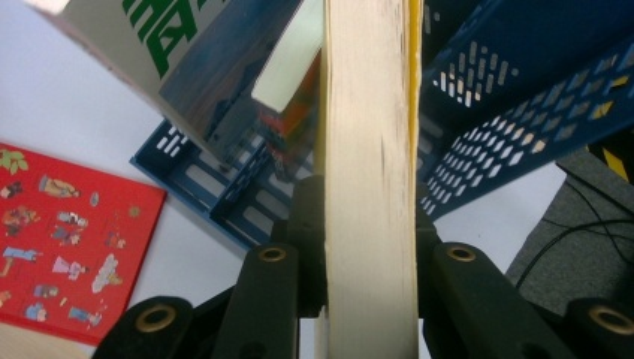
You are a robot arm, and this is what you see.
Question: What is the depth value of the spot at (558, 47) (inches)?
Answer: The z-distance from the camera to the spot at (558, 47) is 9.2 in.

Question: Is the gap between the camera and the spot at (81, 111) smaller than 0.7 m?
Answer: yes

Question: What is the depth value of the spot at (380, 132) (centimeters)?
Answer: The z-distance from the camera to the spot at (380, 132) is 6.8 cm.

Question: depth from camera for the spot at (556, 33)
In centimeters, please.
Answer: The z-distance from the camera to the spot at (556, 33) is 22.6 cm.

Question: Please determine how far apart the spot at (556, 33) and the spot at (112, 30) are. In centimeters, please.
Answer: Taking depth into account, the spot at (556, 33) and the spot at (112, 30) are 27.5 cm apart.

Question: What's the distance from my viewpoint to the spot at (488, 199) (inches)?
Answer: The distance between the lens and the spot at (488, 199) is 15.7 in.

